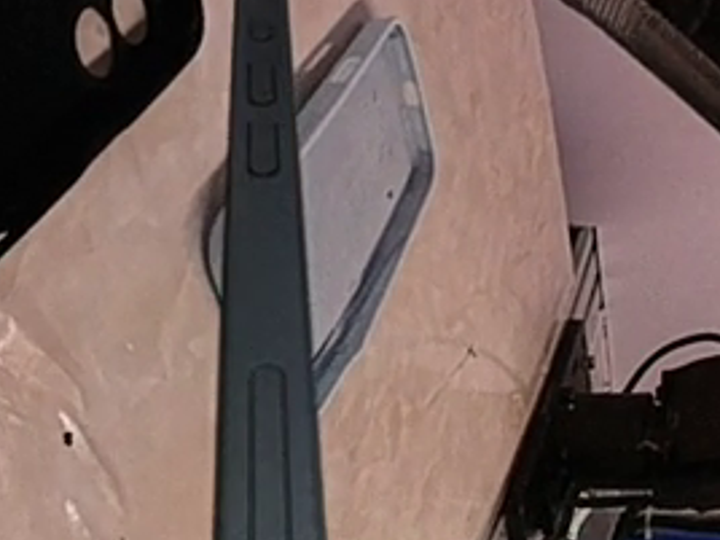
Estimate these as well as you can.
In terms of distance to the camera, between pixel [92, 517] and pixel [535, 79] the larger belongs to pixel [535, 79].
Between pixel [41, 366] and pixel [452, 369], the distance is twenty-seven centimetres.
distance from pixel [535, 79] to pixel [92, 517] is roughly forty-seven centimetres
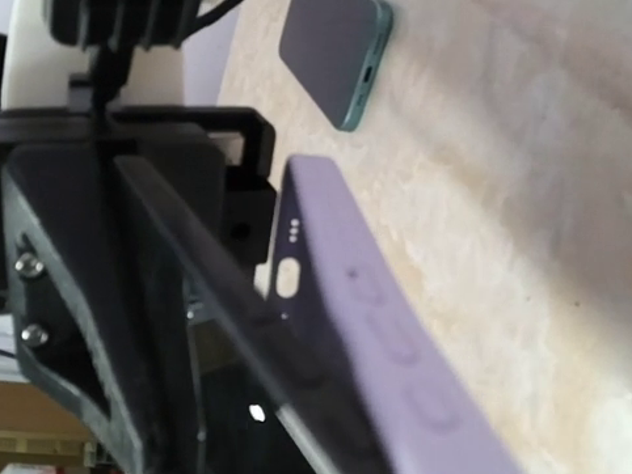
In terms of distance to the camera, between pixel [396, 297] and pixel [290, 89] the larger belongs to pixel [290, 89].
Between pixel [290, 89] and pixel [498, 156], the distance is twenty-five centimetres.
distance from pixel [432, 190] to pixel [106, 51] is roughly fifteen centimetres
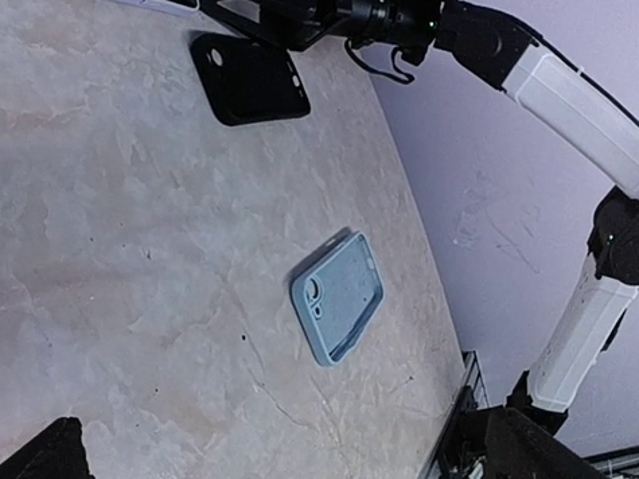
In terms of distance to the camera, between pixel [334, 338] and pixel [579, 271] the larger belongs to pixel [579, 271].
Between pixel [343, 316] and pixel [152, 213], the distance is twenty-one centimetres.
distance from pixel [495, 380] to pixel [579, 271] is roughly twenty-four centimetres
